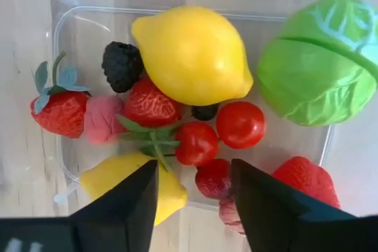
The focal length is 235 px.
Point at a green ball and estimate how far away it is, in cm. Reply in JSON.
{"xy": [325, 65], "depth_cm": 8.9}
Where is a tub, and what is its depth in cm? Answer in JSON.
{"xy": [60, 43], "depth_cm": 14.9}
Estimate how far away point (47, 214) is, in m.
0.181
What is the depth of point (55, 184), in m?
0.174
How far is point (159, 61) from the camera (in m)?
0.101
